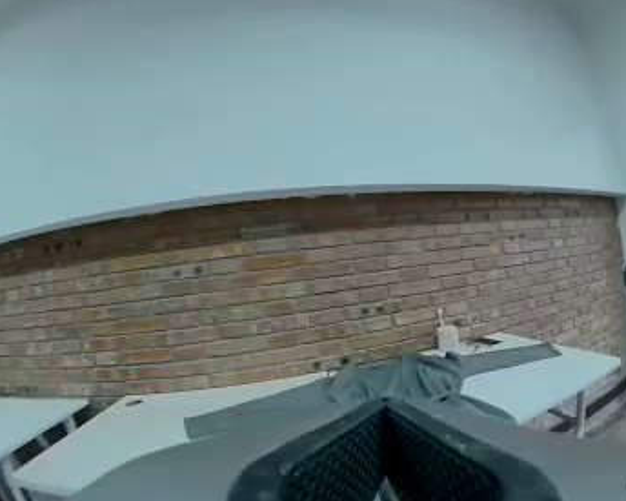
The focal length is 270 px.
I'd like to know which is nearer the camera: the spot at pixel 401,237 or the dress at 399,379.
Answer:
I'd say the dress at 399,379.
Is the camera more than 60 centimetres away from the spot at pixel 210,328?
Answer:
yes
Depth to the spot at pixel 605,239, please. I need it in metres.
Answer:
The spot at pixel 605,239 sits about 1.136 metres away.
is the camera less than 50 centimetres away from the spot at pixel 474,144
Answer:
no
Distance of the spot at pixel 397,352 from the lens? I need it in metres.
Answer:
1.013 metres or so.
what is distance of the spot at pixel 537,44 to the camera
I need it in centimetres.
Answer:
Its depth is about 113.8 centimetres.
